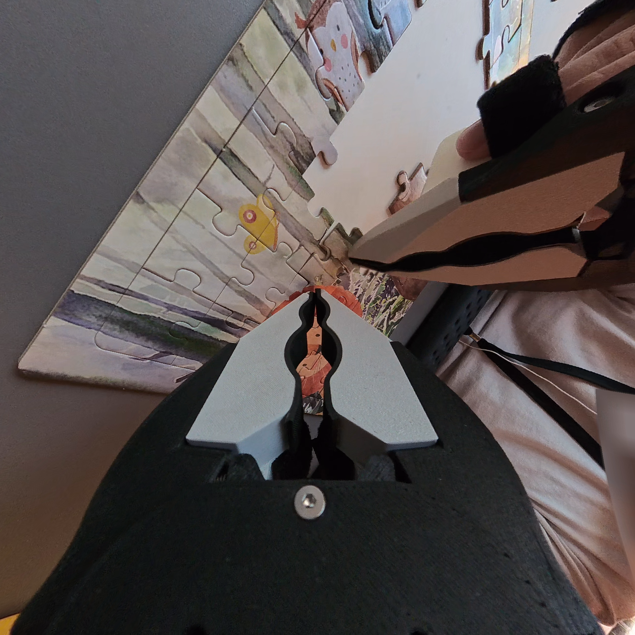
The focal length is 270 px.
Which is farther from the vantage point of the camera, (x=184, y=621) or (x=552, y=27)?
(x=552, y=27)

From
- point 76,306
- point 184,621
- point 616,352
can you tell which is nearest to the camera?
point 184,621

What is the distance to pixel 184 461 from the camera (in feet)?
0.200

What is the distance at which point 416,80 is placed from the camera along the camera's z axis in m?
0.134

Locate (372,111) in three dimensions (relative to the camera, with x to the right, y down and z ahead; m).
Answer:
(0.026, -0.098, 0.126)

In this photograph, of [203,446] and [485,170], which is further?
[485,170]

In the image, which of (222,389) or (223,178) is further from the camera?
(223,178)

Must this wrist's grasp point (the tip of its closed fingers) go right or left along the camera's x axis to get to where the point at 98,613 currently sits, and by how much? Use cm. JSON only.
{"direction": "left", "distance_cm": 3.1}

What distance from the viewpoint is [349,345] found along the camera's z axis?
0.310 feet

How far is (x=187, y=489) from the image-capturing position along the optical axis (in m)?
0.056

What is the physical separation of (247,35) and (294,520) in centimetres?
13.2

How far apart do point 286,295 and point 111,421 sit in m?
0.096

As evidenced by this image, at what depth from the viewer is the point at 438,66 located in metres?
0.139

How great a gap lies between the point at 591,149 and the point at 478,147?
4.2cm

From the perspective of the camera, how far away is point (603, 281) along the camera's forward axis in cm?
11.9

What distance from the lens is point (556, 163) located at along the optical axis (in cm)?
8.0

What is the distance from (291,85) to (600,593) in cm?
53.1

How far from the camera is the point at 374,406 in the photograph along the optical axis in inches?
2.87

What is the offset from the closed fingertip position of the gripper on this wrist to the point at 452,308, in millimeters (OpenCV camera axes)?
(147, 5, 135)

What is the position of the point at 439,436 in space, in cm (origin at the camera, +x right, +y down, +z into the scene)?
(3.0, 2.9, 6.5)

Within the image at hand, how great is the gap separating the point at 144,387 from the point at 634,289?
52.7 centimetres

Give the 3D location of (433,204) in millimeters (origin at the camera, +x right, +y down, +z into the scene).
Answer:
(46, -45, 106)

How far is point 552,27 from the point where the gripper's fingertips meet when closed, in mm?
255

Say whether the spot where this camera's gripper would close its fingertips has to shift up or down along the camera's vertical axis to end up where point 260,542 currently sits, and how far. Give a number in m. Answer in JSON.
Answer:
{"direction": "down", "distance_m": 0.053}

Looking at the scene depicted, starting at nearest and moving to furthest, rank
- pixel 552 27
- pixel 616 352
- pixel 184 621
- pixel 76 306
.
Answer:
1. pixel 184 621
2. pixel 76 306
3. pixel 552 27
4. pixel 616 352

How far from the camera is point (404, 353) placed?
0.091 metres

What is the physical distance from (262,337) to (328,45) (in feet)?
0.370
